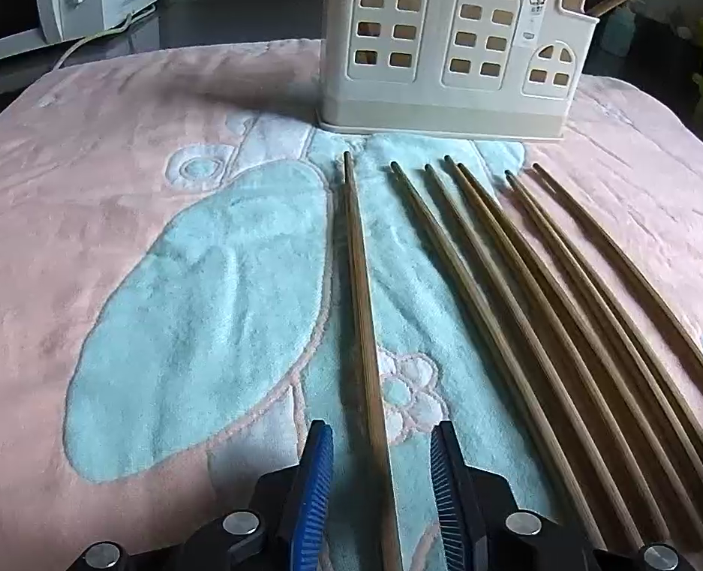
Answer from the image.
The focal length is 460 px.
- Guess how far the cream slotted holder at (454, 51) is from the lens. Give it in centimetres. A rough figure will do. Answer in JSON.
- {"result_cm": 27}
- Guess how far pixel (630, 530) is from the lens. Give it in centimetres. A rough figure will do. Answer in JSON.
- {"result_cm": 12}
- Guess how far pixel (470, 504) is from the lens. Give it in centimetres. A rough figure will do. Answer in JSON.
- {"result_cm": 8}
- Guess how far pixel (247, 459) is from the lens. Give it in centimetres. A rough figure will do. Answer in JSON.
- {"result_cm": 14}
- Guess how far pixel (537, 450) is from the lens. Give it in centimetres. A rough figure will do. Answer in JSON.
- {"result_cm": 14}
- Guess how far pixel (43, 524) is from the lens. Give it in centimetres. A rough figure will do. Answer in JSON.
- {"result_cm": 11}
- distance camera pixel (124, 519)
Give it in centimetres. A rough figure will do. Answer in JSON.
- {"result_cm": 12}
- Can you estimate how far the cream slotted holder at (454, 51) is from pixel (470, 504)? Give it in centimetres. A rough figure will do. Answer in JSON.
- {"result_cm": 28}
